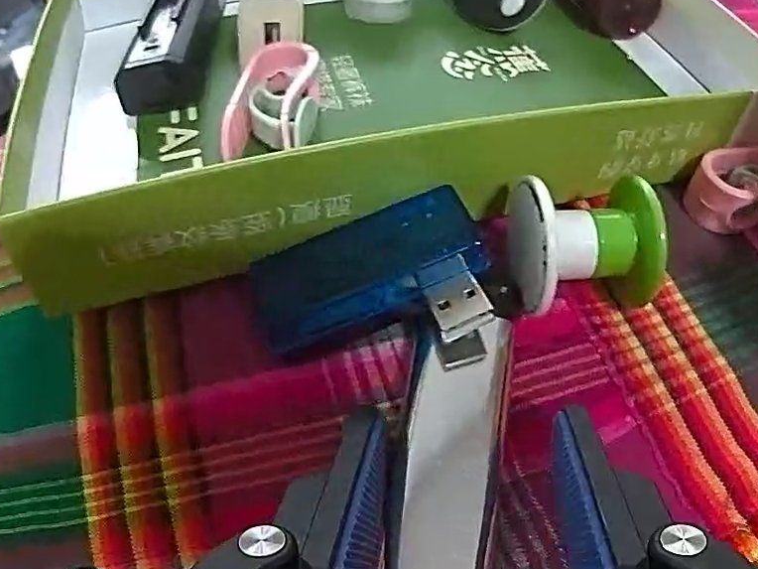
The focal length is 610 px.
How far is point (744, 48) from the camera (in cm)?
20.4
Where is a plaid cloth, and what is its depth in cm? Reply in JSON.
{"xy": [52, 440], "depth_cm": 11.6}
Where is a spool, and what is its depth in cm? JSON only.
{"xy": [619, 242], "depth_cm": 13.8}
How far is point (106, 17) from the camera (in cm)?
20.0
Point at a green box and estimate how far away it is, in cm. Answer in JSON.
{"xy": [107, 207], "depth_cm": 10.9}
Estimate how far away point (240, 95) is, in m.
0.158
